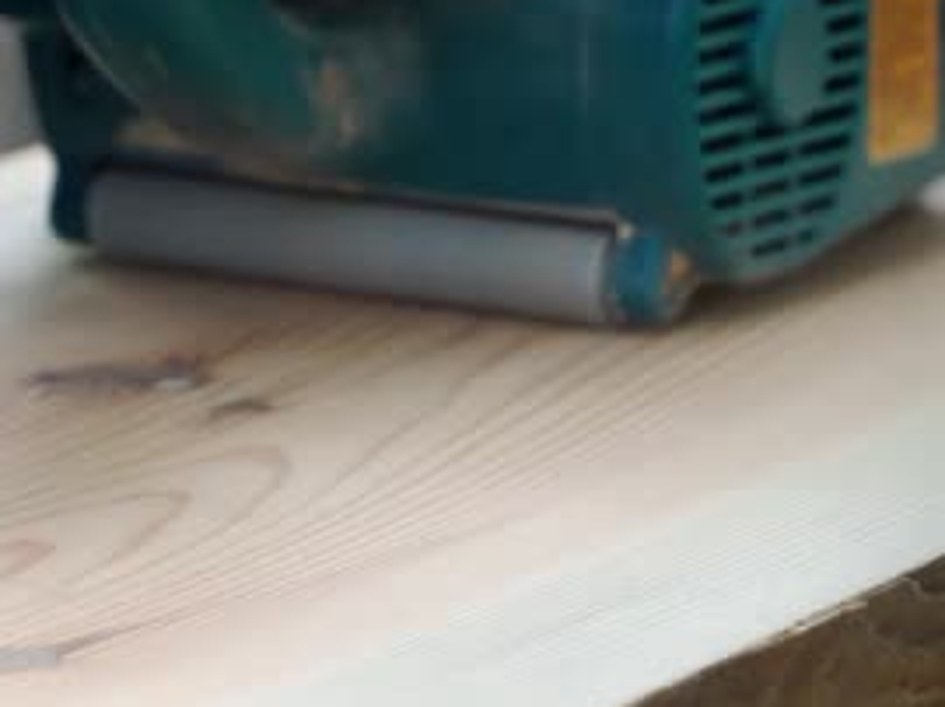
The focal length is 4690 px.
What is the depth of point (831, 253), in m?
1.369
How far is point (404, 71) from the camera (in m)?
1.336
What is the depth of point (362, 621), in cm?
108.8
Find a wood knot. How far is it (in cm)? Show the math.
Location: (127, 379)
Edges: (29, 383), (211, 372)
Apparent span = sqrt((211 - 29)^2 + (383 - 372)^2) = 182 px
Physical span: about 5.0 cm
Depth = focal length * physical span / apparent span = 4690 * 5.0 / 182 = 128.8 cm
